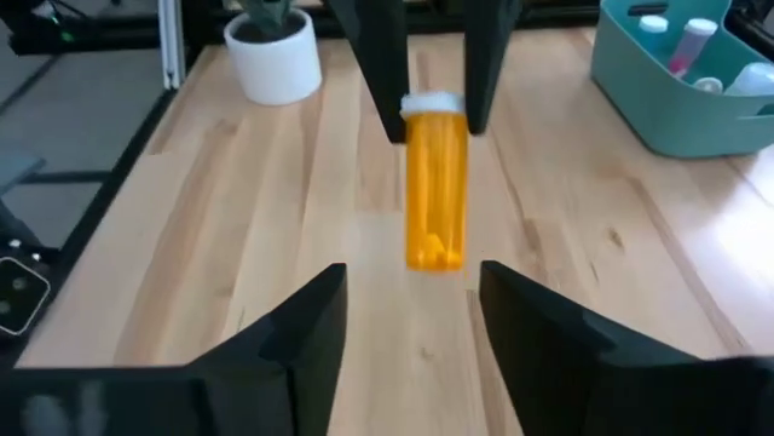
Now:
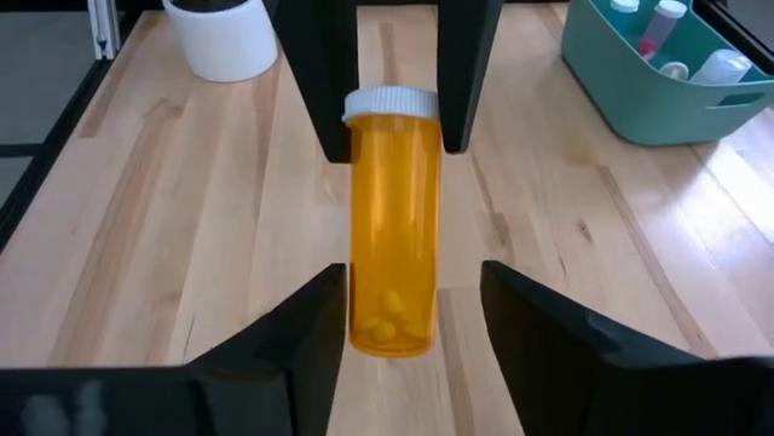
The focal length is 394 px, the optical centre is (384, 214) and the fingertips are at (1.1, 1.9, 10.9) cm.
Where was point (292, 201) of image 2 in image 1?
[333, 207]
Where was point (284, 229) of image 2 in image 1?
[326, 232]
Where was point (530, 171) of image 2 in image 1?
[560, 182]
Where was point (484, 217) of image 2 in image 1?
[514, 223]
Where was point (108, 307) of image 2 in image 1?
[169, 299]
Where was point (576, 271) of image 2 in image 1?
[607, 277]
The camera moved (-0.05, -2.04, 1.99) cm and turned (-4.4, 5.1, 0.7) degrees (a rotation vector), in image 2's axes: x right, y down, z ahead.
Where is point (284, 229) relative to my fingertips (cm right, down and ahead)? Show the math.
Same point in image 1: (326, 232)
Lens distortion: small
Corrected for the turn = (326, 232) rotated by (4.4, -5.1, -0.7) degrees = (290, 203)
Shift in y = 203 - 229 = -26 px
Pixels from centre = 203 - 214 = -11 px
Depth = (focal length × move down - pixels from centre × move ahead) / shift = (394 × (-2.04) - (-11) × 1.99) / (-26) = (-803.76 - (-21.89)) / (-26) = -781.87 / (-26) = 30.1 cm
Right of the camera = (x - centre x) × depth / focal length = (284 - 384) × 30.1 / 394 = -7.6 cm
Down from the camera = (y - centre y) × depth / focal length = (229 - 214) × 30.1 / 394 = 1.1 cm
From the fingertips = (right, down, depth) - fingertips = (-7.6, 1.1, 30.1) - (1.1, 1.9, 10.9) = (-8.7, -0.8, 19.2) cm
Between the fingers? no
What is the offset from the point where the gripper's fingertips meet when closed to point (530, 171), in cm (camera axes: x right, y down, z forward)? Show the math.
Same point in image 1: (560, 182)
Lens distortion: small
Corrected for the turn = (560, 182) rotated by (4.4, -5.1, -0.7) degrees = (520, 151)
Shift in y = 151 - 171 = -20 px
Pixels from centre = 151 - 214 = -63 px
Depth = (focal length × move down - pixels from centre × move ahead) / shift = (394 × (-2.04) - (-63) × 1.99) / (-20) = (-803.76 - (-125.37)) / (-20) = -678.39 / (-20) = 33.9 cm
Right of the camera = (x - centre x) × depth / focal length = (530 - 384) × 33.9 / 394 = 12.6 cm
Down from the camera = (y - centre y) × depth / focal length = (171 - 214) × 33.9 / 394 = -3.7 cm
From the fingertips = (right, down, depth) - fingertips = (12.6, -3.7, 33.9) - (1.1, 1.9, 10.9) = (11.5, -5.6, 23.0) cm
Between the fingers? no
